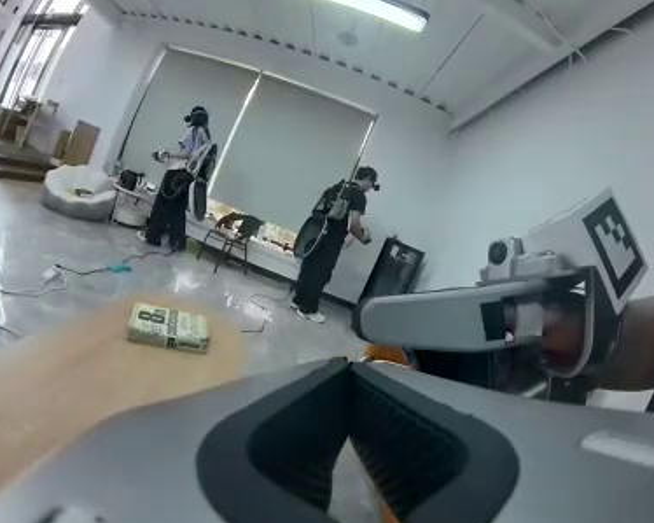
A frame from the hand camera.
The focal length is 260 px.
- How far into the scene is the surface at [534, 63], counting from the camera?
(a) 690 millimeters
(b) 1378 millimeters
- b
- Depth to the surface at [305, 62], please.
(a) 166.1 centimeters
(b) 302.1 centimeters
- b
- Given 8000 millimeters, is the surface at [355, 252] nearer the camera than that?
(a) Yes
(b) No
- a
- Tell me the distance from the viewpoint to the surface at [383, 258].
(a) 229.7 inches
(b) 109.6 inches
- b
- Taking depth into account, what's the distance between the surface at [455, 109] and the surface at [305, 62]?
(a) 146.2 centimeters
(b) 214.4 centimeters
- b
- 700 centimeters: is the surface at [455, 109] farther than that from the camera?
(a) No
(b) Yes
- a
